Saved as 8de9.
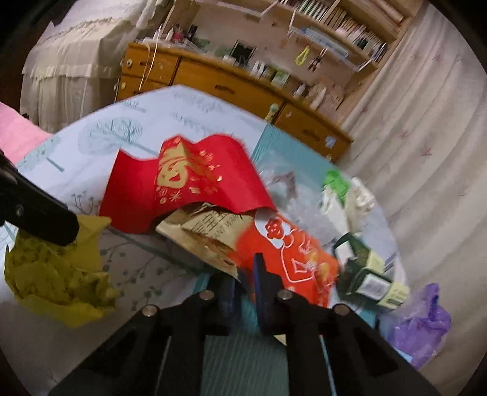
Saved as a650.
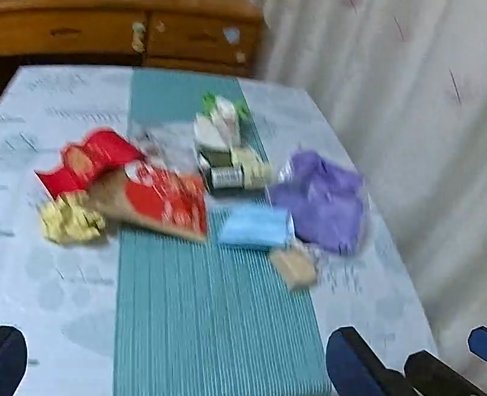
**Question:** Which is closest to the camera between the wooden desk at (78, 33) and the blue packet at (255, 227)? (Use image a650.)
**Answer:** The blue packet

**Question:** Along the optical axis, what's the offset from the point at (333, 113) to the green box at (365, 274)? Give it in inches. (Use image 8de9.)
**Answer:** About -31.8 inches

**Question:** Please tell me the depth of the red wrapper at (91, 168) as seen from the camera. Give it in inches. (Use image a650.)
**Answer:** About 17.2 inches

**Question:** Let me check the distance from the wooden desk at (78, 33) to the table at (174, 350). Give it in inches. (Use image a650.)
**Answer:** About 37.9 inches

